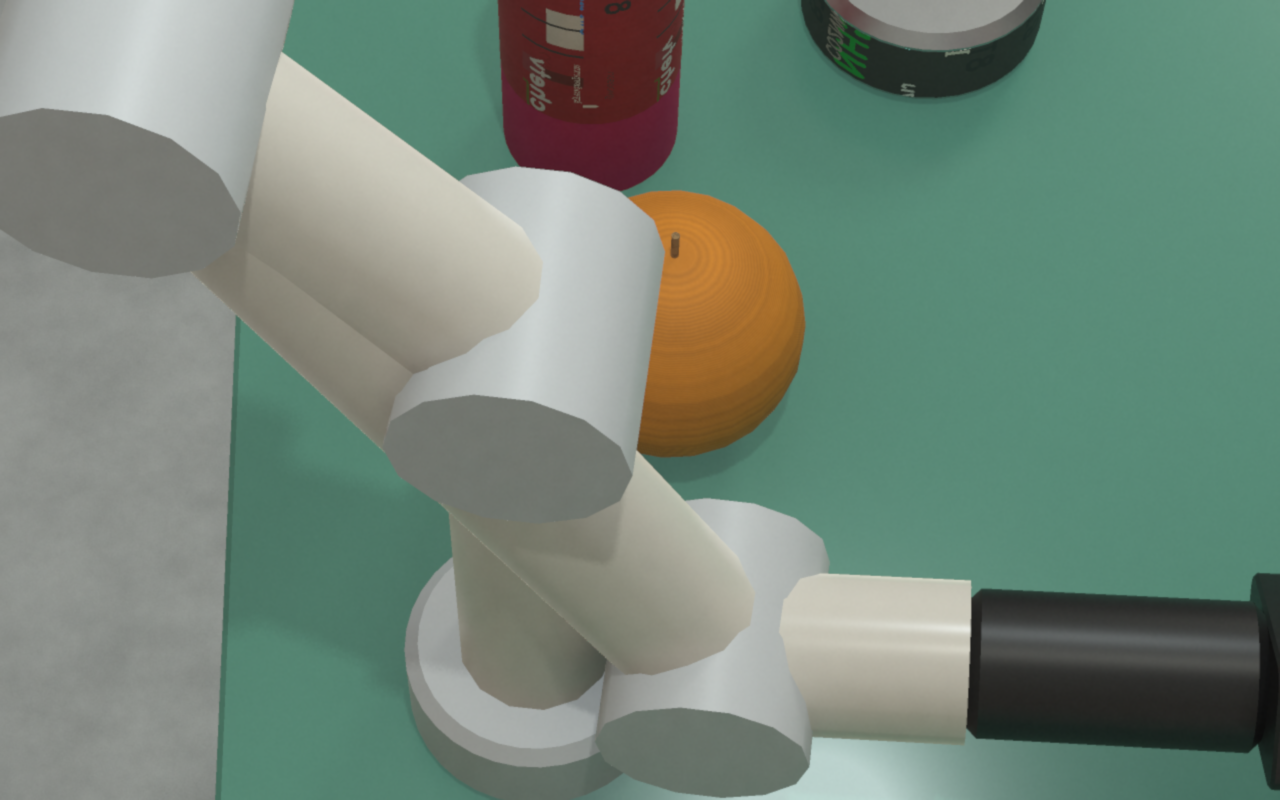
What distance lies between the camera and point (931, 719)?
709 mm

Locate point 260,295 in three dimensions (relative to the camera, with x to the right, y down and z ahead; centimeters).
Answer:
(-8.3, -2.3, 57.8)

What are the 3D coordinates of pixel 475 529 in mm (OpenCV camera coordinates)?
(-41, 32, 654)

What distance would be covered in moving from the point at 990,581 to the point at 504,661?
171 mm

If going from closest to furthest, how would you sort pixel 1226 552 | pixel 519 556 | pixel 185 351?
pixel 519 556 → pixel 1226 552 → pixel 185 351

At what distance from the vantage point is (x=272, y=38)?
555mm

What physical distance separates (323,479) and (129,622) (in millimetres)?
763

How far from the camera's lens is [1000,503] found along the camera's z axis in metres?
0.83

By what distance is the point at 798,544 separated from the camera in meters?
0.73

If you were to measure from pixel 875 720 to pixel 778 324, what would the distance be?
0.14m

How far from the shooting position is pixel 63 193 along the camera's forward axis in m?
0.54

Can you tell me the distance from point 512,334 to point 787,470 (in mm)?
254

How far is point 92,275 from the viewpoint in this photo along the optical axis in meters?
1.69

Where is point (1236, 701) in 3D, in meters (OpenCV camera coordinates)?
(0.158, 0.080, 0.698)

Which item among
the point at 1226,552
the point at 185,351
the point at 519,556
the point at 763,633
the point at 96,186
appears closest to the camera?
the point at 96,186

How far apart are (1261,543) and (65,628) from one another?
910 millimetres

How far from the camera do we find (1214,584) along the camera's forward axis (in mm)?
818

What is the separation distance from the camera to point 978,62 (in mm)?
895

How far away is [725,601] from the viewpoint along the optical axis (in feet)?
2.29

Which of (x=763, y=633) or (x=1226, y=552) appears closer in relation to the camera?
(x=763, y=633)

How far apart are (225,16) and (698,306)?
265 mm

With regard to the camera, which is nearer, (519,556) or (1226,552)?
(519,556)

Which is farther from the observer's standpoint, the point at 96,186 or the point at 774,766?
the point at 774,766
